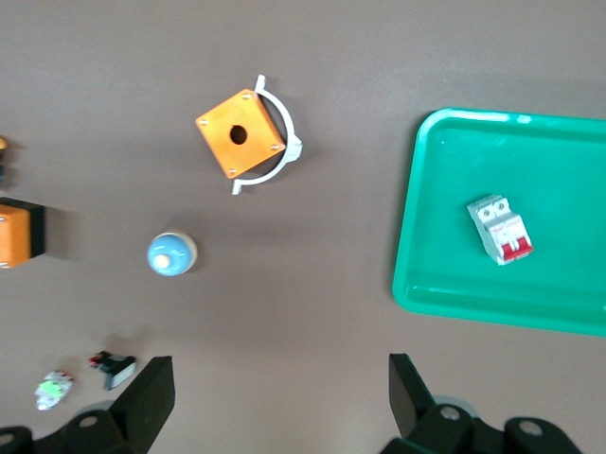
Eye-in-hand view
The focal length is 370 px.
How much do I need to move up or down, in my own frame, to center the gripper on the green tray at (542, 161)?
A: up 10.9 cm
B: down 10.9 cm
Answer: A
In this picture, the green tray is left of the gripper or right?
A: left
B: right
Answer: B
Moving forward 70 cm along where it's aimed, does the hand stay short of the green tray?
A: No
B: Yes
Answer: A
